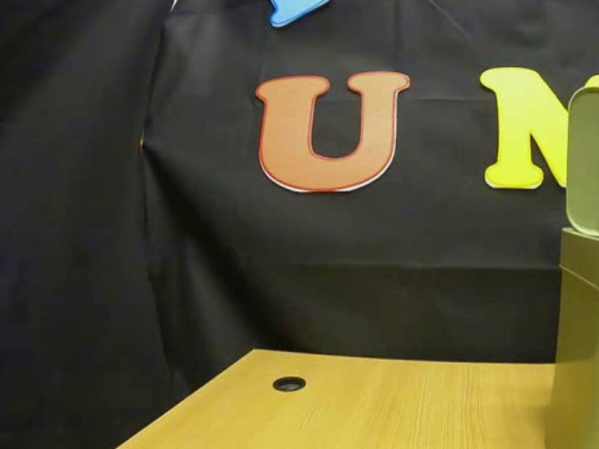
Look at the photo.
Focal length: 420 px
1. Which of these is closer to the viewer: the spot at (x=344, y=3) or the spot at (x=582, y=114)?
The spot at (x=582, y=114)
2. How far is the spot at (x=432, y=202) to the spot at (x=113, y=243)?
0.618 meters
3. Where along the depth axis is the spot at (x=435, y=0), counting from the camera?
0.733 meters
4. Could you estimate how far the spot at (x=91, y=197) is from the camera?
0.742 meters
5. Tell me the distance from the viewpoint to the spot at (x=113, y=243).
0.776 meters
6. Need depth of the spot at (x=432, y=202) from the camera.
0.709 meters
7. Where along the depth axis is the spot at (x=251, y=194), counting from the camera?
0.800 meters
